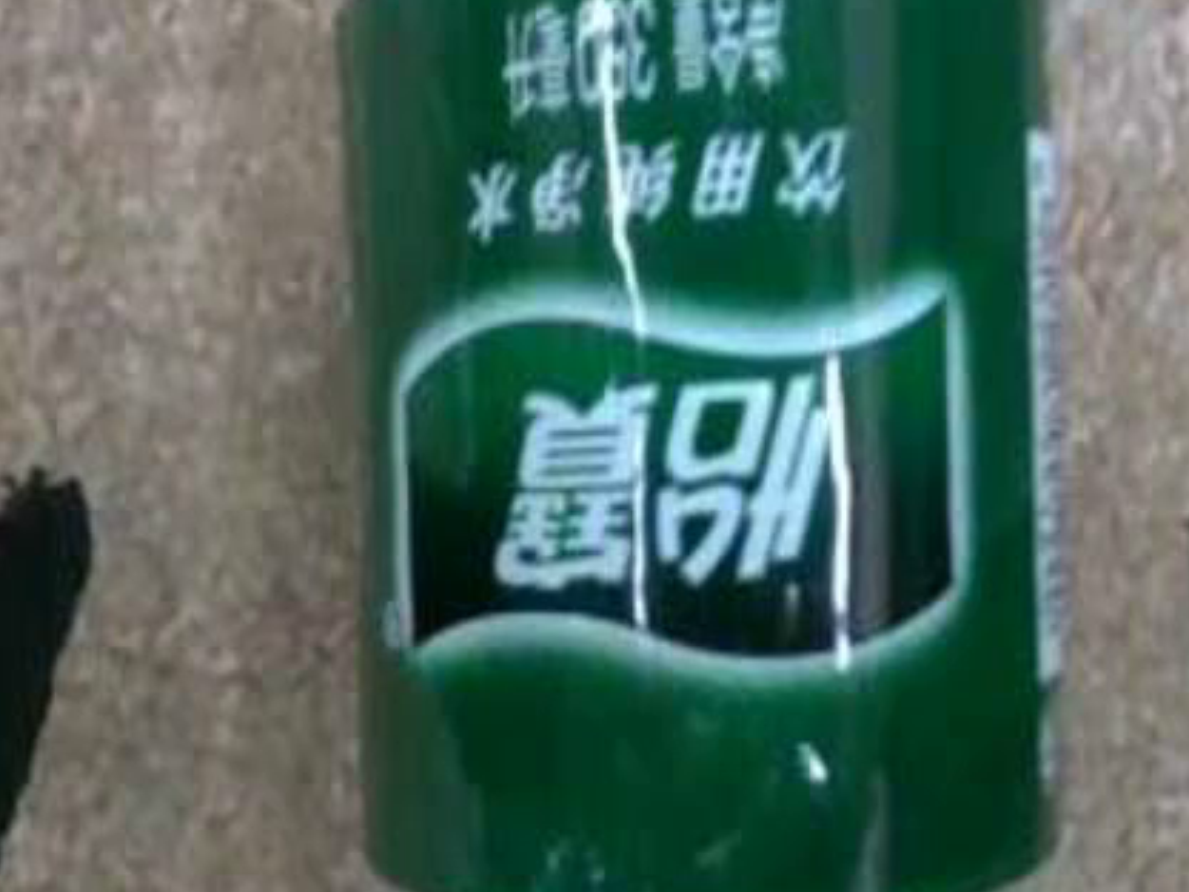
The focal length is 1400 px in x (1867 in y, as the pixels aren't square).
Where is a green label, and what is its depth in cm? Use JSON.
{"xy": [702, 180], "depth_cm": 9.6}
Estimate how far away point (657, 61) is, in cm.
9.7
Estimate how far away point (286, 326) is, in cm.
15.5
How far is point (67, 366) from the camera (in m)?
0.15
